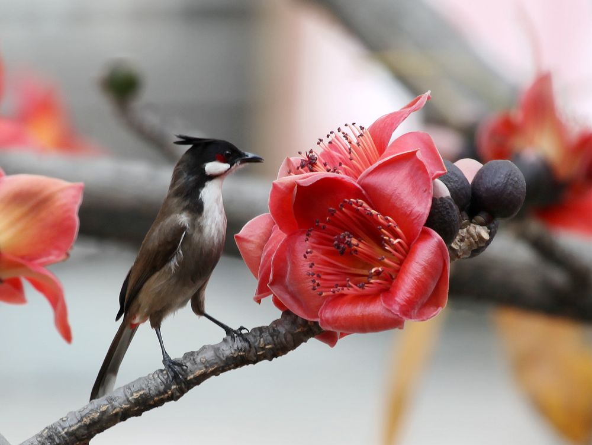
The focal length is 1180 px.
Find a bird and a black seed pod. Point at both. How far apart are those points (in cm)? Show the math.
Bird: pixel (176, 252), depth: about 79.0 cm
Black seed pod: pixel (498, 189), depth: about 72.7 cm
Difference across the image: about 20.9 cm
Depth difference = 79.0 - 72.7 = 6.3 cm
Straight-line distance = sqrt(difference across the image^2 + depth difference^2) = sqrt(20.9^2 + 6.3^2) = 21.8 cm
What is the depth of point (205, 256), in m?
0.756
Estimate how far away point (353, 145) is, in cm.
78.2
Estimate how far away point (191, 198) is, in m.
0.773
